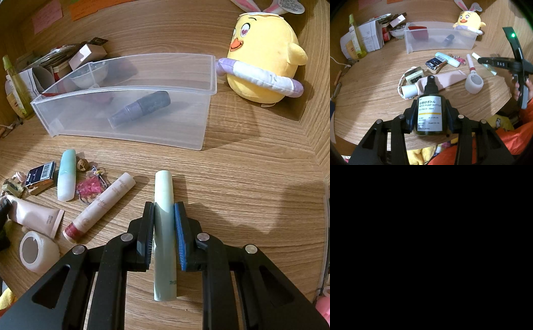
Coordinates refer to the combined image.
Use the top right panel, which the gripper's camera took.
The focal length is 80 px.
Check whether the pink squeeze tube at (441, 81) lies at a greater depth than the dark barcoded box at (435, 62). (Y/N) N
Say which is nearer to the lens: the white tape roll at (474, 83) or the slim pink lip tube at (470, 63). white tape roll
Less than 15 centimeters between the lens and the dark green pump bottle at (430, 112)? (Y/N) Y
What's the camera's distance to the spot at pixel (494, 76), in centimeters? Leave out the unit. 18.3
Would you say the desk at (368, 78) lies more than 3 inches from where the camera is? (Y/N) Y
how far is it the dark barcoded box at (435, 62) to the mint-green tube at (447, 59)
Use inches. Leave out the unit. 1.7
